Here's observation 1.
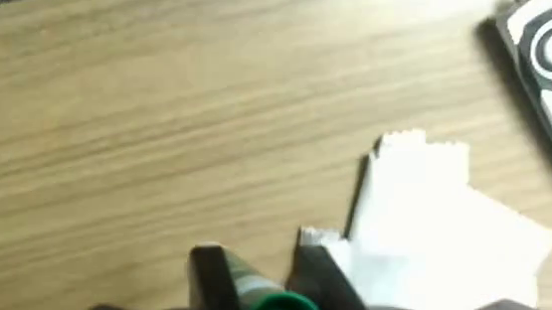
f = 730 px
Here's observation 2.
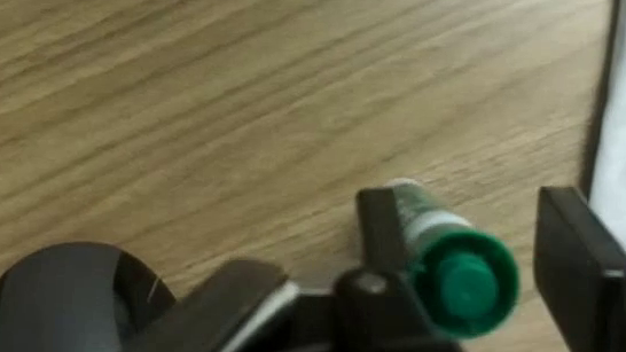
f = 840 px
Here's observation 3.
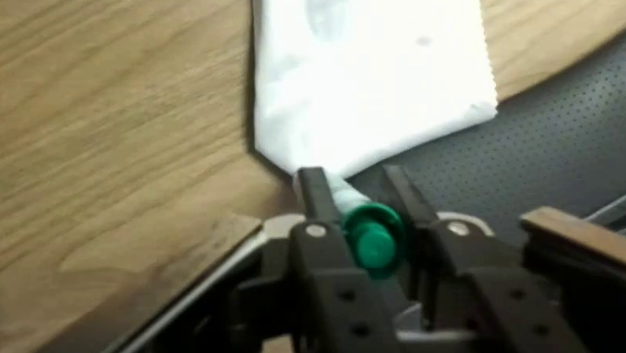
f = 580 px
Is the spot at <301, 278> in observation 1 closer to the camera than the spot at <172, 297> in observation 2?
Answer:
Yes.
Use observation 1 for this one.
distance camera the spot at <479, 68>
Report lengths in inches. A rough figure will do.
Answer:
13
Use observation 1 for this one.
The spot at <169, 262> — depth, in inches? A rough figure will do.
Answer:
12
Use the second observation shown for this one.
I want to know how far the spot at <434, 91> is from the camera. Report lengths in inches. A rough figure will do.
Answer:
10
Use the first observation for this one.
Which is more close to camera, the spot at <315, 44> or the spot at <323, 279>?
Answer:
spot at <323, 279>
